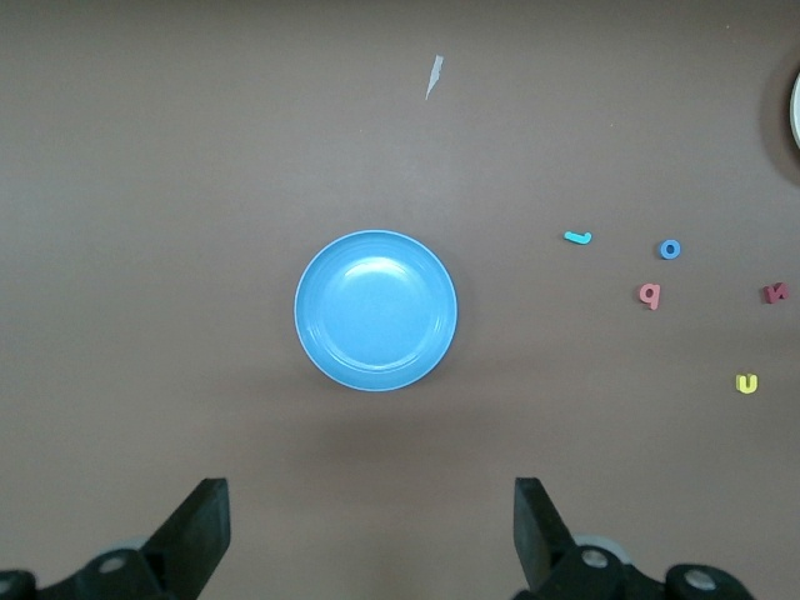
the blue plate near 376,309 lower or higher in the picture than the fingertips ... higher
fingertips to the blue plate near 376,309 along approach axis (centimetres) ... 44.6
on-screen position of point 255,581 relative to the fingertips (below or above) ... below
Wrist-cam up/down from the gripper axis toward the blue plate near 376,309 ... up
